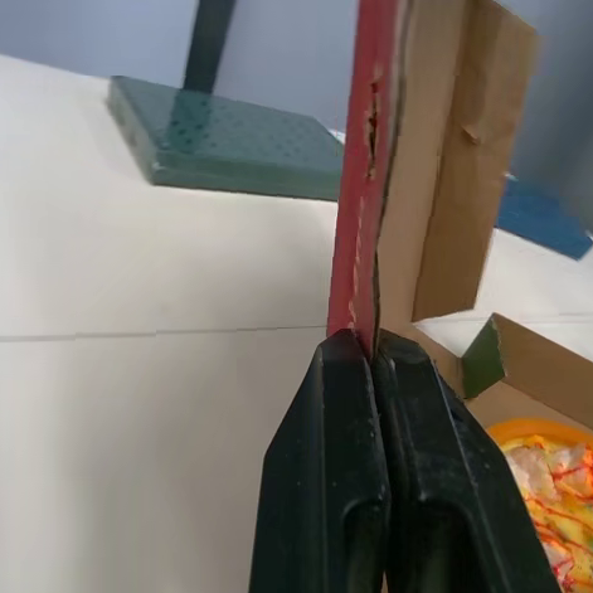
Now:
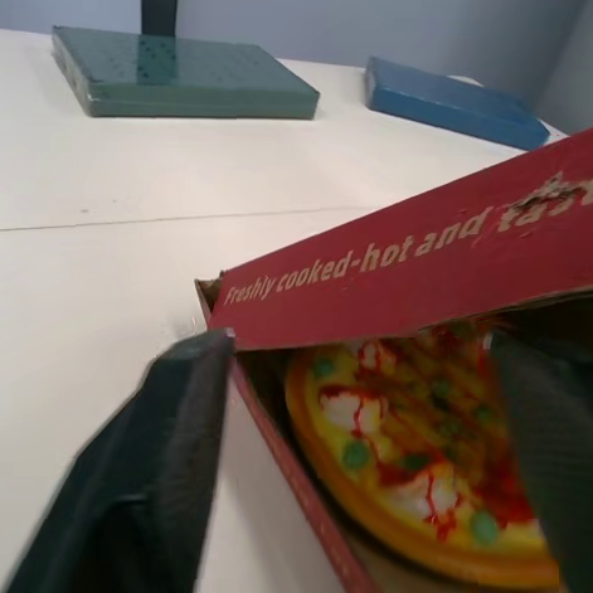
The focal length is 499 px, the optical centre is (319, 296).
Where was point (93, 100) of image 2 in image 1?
[159, 168]
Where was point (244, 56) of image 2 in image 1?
[304, 128]
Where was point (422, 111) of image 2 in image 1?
hidden
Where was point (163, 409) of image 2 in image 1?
on the gripper
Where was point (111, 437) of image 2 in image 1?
on the gripper
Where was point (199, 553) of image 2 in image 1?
on the gripper
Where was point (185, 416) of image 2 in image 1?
on the gripper
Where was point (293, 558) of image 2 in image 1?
out of view
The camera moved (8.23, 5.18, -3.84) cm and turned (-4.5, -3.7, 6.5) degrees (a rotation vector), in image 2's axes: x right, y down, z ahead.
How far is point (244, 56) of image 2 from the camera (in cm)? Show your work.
Same point in image 1: (304, 128)
Lens distortion: small
With the camera's turn undone = (304, 128) rotated by (4.5, 3.7, -6.5) degrees = (314, 84)
Shift in x = 314 − 244 = 70 px
Pixels from centre = 314 − 319 = -5 px
Depth = (focal length × move right − pixels from centre × move ahead) ÷ shift = (499 × 8.23 − (-5) × (-3.84)) ÷ 70 = (4106.77 − 19.2) ÷ 70 = 4087.57 ÷ 70 = 58.4 cm
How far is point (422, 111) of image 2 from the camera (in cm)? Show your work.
Same point in image 1: hidden, so can't triangulate
Depth by eye ≈ 61.2 cm
